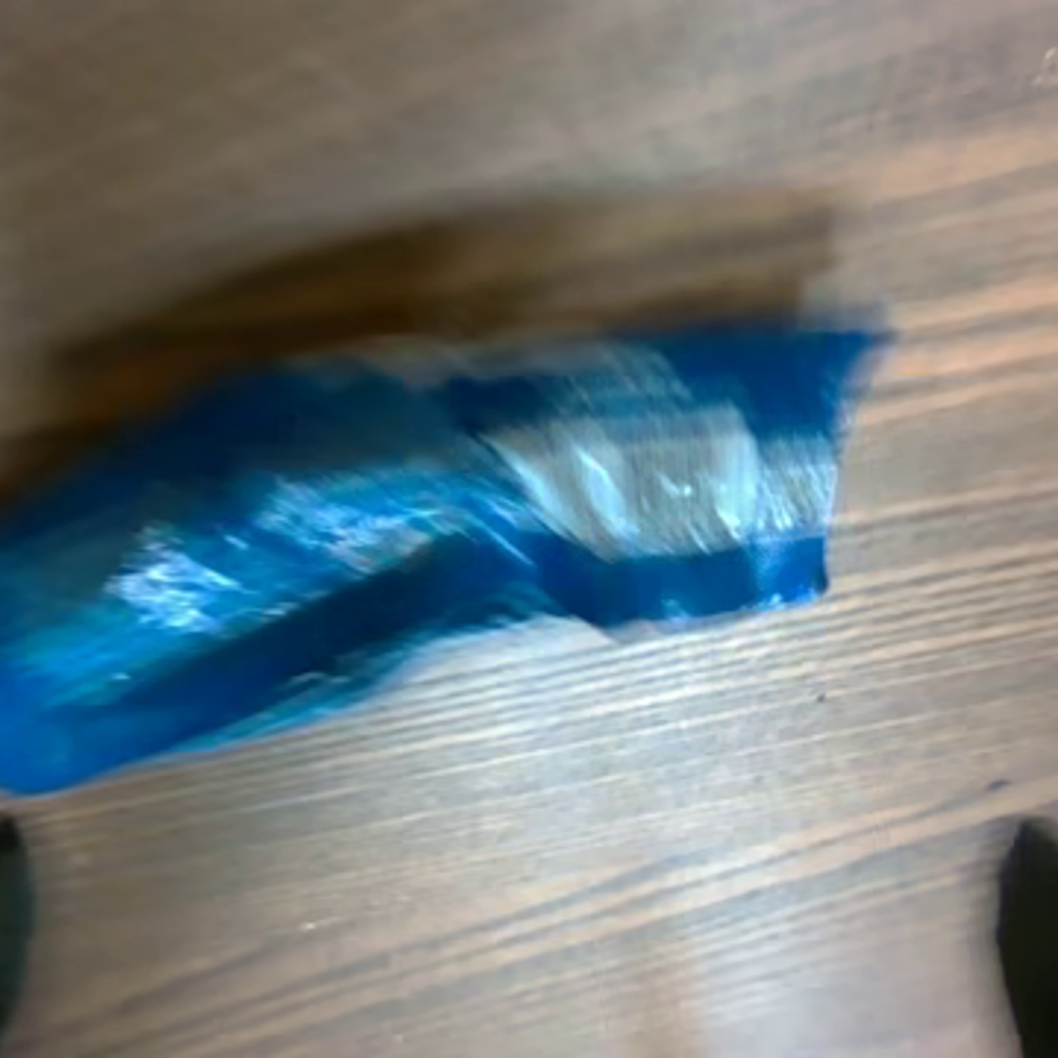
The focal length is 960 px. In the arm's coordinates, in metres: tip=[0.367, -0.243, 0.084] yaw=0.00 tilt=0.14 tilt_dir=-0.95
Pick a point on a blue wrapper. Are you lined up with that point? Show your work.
Blue wrapper: at (383, 501)
Going straight down, the gripper lands at: (465, 567)
Gap right in the picture ~ -0.012 m
Gap up in the picture ~ 0.010 m
Picture right, in the arm's axes = (cos(yaw), sin(yaw)) = (cos(0.00), sin(0.00)) = (1.000, 0.000)
Picture up, in the arm's axes = (-sin(yaw), cos(yaw)) = (0.000, 1.000)
Move = gap right * picture right + gap up * picture up = -0.012 * (1.000, 0.000) + 0.010 * (0.000, 1.000) = (-0.012, 0.010) m
Goal = tip + move = (0.367, -0.243) + (-0.012, 0.010) = (0.355, -0.233) m
Distance to move = sqrt((-0.012)**2 + 0.010**2) = 0.016 m
Lined up (within 0.02 m)? 0.016 < 0.02, so yes
